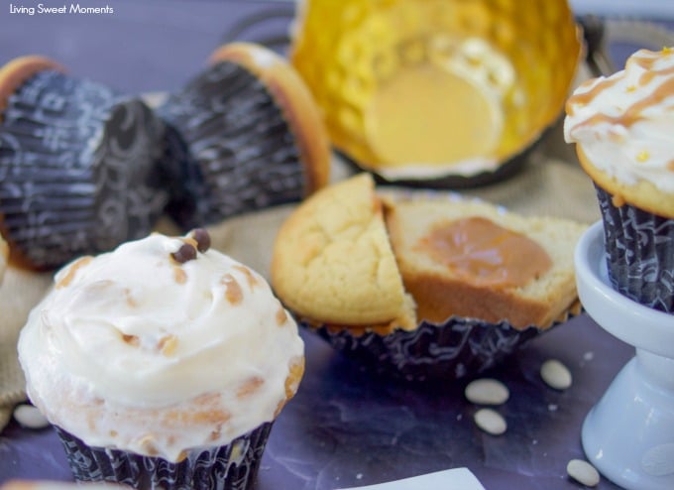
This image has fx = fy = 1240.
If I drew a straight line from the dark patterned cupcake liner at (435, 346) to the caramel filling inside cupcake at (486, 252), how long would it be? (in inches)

As the crow flies, the dark patterned cupcake liner at (435, 346) to the caramel filling inside cupcake at (486, 252) is 1.2 inches.

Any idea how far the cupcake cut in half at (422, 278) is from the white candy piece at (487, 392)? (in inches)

The 3D distance between the cupcake cut in half at (422, 278) and the white candy piece at (487, 392) comes to 1.4 inches.

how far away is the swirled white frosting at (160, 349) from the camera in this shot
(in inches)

The picture puts the swirled white frosting at (160, 349) at a depth of 11.0 inches.

